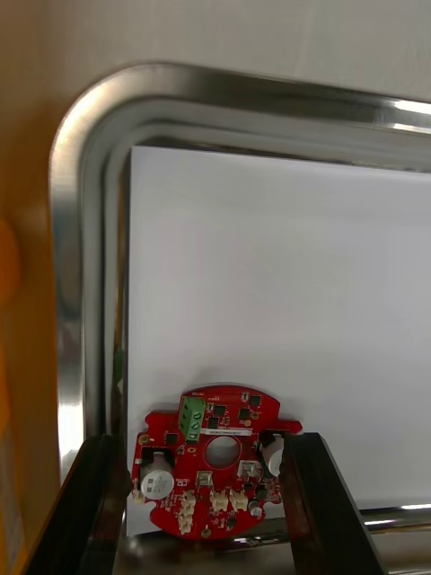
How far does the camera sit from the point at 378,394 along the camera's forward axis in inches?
7.86

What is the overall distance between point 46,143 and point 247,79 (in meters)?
0.082

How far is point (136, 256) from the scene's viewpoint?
0.156m

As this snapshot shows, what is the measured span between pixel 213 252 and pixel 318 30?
0.335 feet

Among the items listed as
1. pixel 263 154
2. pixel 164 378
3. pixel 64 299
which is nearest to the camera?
pixel 64 299

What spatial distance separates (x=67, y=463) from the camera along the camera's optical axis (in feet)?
0.483

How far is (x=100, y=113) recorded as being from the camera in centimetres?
11.3

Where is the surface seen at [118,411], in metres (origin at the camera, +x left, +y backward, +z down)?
(0.044, -0.174, 0.066)

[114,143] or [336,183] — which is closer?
[114,143]

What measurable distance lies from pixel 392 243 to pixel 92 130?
0.481 feet

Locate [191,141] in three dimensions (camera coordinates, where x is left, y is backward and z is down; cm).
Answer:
(0.6, -14.4, -5.6)

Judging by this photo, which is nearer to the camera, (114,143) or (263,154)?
(114,143)

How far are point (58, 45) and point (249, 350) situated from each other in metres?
0.154

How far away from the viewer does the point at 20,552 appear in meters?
0.180

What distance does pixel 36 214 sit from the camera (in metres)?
0.147

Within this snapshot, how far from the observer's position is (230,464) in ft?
0.622

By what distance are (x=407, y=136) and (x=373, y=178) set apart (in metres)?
0.032

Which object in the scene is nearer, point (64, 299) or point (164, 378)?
point (64, 299)

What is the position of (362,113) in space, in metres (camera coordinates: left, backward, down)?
(-0.055, -0.125, -0.059)

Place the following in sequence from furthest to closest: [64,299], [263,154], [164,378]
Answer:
[164,378] → [263,154] → [64,299]

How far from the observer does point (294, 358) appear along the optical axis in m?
0.184

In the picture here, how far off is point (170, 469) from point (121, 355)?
0.061 meters

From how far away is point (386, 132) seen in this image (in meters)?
0.129
